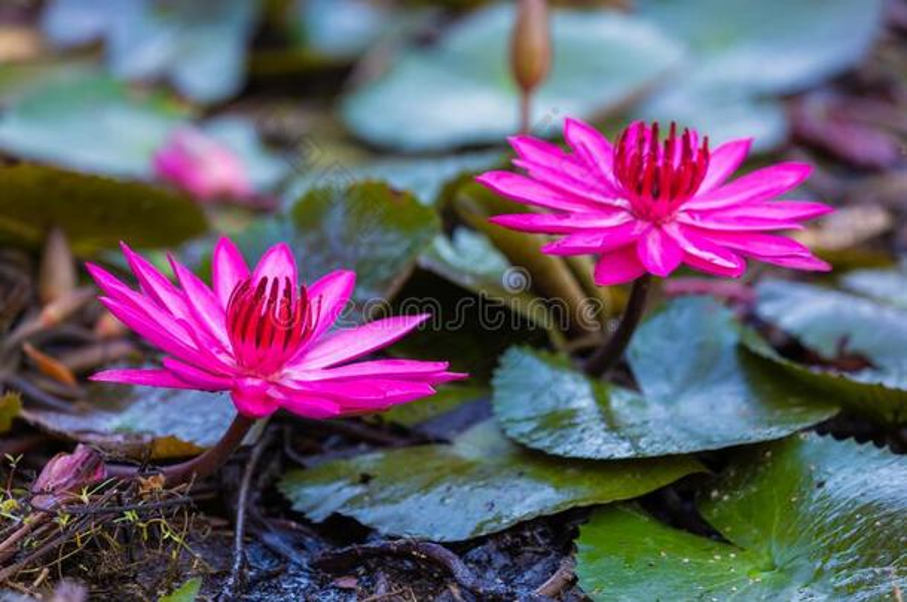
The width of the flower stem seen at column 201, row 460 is 0.007 m.
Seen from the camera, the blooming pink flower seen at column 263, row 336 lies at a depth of 0.483 m.
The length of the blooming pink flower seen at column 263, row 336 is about 0.113 m.
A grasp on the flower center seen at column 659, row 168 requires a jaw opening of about 0.033 m.
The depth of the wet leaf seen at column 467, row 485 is 0.540 m.
